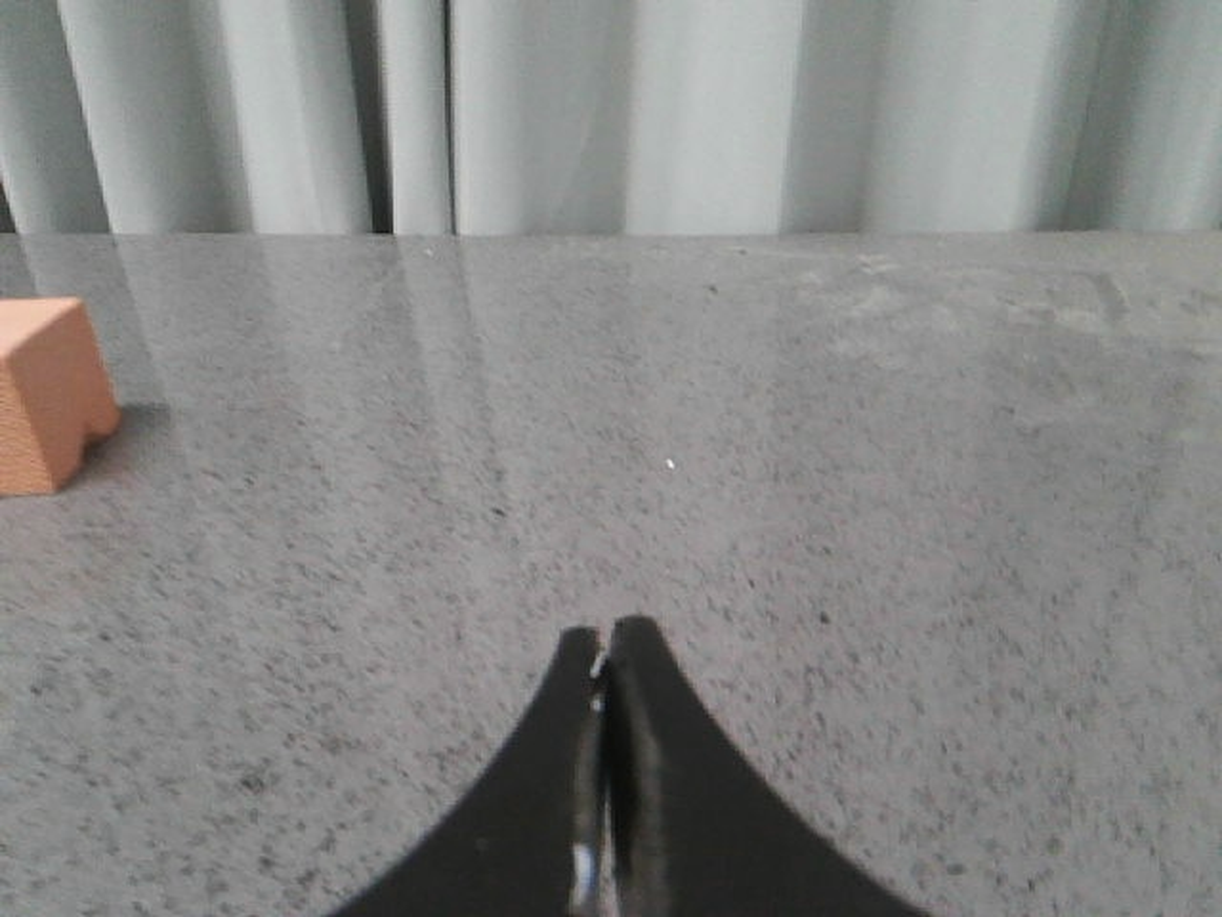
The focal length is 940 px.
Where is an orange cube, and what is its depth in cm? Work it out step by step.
Position in the image: (48, 392)
Endpoints: (60, 298), (60, 488)
Size in pixels = 488 − 298 = 190 px
Actual size ≈ 7.7 cm
Distance = focal length × actual size / size in pixels = 940 × 7.7 / 190 = 38.1 cm
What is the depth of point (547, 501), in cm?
35.8
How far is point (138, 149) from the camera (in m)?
0.663
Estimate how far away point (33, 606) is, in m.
0.308
